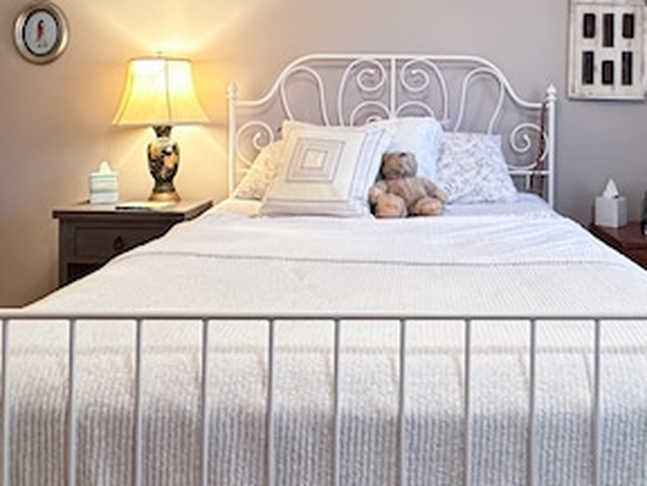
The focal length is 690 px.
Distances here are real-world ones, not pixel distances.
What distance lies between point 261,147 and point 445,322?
2.21m

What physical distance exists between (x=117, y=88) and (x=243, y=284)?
2.11 metres

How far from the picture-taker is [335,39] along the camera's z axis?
10.9 ft

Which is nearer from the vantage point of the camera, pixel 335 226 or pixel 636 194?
pixel 335 226

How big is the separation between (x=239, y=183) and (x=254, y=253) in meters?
1.47

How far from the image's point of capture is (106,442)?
1357 millimetres

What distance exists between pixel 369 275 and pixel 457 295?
282mm

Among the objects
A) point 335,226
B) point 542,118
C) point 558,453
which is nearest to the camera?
point 558,453

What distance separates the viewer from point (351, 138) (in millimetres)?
2811

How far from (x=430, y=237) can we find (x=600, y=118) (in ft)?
5.05

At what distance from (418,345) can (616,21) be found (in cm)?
250

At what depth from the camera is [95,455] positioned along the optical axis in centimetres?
136

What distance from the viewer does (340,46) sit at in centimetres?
332

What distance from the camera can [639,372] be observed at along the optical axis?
1.26 meters

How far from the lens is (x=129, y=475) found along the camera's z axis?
1.35 m

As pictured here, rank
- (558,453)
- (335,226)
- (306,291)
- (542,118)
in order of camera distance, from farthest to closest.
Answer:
(542,118)
(335,226)
(306,291)
(558,453)

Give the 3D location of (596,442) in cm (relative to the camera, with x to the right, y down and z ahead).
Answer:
(49, 35, 124)

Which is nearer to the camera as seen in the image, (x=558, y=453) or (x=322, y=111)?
(x=558, y=453)

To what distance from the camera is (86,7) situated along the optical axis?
3.45 m

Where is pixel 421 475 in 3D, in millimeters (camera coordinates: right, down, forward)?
(181, 399, 1290)

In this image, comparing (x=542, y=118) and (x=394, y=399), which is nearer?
(x=394, y=399)

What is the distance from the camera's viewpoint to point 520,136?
10.8 ft

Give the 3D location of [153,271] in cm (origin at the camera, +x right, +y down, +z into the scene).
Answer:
(-42, 6, 189)
